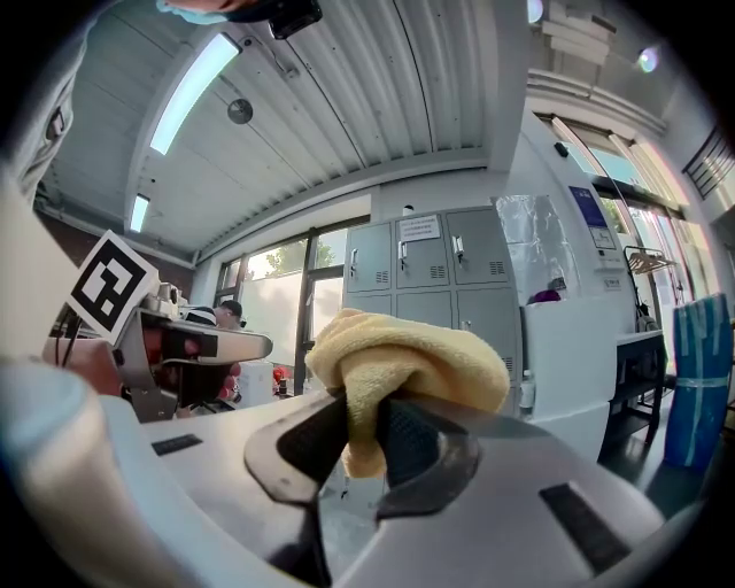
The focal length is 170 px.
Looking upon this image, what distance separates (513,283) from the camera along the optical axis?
2.154ft

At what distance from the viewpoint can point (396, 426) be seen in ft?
0.253

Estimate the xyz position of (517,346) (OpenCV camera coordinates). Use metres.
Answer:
(0.644, 0.209, 0.597)

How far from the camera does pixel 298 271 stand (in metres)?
2.118

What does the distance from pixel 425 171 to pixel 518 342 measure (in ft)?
5.123

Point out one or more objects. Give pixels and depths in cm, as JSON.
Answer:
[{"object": "cloth", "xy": [396, 369], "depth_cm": 8.5}, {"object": "lockers", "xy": [431, 288], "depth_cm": 79.7}]

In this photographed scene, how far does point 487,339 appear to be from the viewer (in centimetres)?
65.6

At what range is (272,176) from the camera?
5.069 ft

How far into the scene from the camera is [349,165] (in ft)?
4.999

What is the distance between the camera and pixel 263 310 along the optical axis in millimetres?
2217

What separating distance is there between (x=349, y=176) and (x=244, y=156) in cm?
111.8

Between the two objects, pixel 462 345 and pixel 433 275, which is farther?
pixel 433 275

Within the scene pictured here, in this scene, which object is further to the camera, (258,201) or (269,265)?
(269,265)

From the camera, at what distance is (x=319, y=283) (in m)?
1.926

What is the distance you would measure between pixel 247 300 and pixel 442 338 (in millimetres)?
3022

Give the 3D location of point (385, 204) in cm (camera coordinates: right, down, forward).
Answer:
(16.3, -85.2, 148.0)

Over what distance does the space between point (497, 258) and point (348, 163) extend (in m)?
1.629

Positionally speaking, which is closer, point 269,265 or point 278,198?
point 278,198
